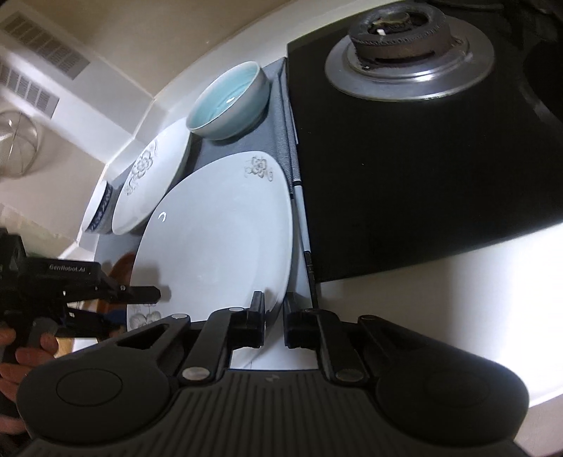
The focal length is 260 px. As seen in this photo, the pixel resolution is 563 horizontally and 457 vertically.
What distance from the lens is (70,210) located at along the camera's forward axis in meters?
0.47

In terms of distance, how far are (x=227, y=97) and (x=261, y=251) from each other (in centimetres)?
25.6

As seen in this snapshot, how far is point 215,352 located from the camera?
67 mm

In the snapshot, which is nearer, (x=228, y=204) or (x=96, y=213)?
(x=228, y=204)

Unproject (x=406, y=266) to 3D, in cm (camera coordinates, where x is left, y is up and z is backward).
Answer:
(-8.0, -1.9, -14.4)

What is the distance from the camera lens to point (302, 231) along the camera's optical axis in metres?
0.19

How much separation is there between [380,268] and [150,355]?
13.6 centimetres

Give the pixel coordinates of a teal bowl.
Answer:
[225, 102]

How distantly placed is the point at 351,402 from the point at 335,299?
4.70 inches

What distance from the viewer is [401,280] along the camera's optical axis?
0.14 metres

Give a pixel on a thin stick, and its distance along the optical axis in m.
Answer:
(303, 229), 0.189 m

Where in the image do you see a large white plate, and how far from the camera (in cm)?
(218, 229), 24.1 cm

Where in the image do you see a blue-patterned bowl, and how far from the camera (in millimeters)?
(102,207), 419 millimeters

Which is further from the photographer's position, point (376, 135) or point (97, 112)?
point (97, 112)

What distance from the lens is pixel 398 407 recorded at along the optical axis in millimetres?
42

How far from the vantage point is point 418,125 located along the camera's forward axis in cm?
17.1

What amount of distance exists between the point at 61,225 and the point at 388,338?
638mm

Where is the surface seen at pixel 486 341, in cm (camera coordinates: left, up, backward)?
(-11.7, -5.8, -9.9)

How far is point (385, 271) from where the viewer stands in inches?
5.93

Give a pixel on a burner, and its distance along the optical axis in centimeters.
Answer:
[405,60], 18.5 centimeters

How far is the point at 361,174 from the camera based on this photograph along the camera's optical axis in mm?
185
